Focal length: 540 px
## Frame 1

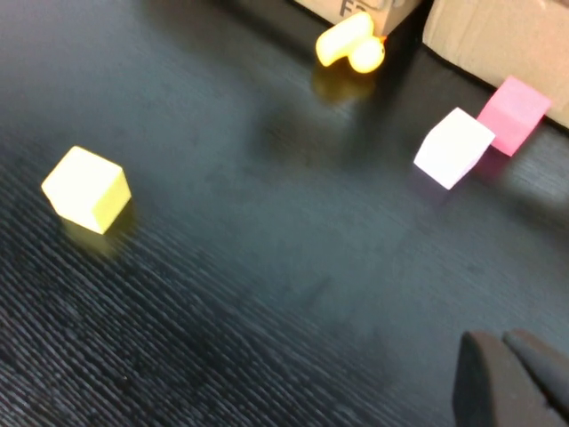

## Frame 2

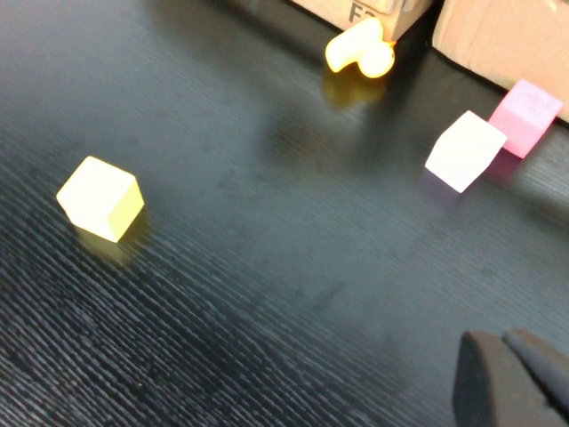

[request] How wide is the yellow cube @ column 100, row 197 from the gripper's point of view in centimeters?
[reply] ~4.9cm
